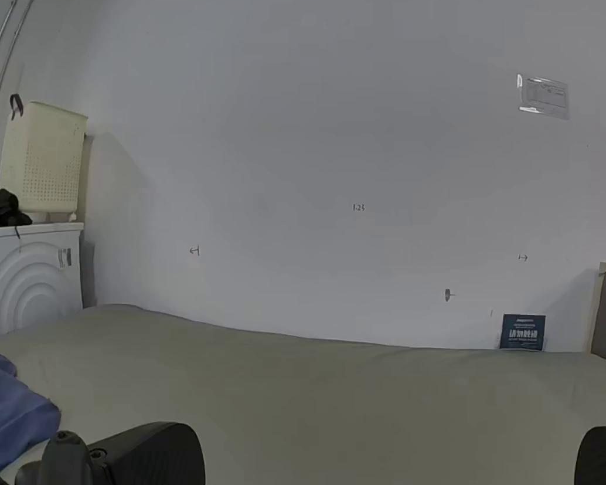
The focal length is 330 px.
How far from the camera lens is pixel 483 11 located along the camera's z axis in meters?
1.008

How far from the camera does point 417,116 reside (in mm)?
1092

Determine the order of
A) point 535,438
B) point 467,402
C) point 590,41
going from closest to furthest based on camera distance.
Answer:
point 535,438
point 467,402
point 590,41

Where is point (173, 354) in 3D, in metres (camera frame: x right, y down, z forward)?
(-0.394, 0.312, 0.912)

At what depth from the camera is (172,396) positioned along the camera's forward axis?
26.55 inches

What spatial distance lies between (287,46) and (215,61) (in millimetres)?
318

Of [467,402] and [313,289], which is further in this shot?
[313,289]

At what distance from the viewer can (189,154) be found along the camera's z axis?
1.324 metres

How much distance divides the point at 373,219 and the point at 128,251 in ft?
3.561

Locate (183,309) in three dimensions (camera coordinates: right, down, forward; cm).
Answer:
(-50.8, 26.5, 134.3)

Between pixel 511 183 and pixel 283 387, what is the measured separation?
1002 mm

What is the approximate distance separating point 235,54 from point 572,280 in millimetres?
1632

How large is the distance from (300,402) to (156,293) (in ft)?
3.097

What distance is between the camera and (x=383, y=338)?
3.727ft

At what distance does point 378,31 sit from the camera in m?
1.120

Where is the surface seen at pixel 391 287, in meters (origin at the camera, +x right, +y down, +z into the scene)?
(0.305, 0.158, 1.126)

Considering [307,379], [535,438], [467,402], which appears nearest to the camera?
[535,438]

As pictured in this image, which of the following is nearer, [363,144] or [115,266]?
[363,144]

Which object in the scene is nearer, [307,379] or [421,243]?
[307,379]

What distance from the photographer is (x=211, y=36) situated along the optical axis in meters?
1.304

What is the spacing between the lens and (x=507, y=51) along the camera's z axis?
3.252ft

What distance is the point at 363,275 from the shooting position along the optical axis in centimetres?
115.1

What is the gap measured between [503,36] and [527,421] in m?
1.347
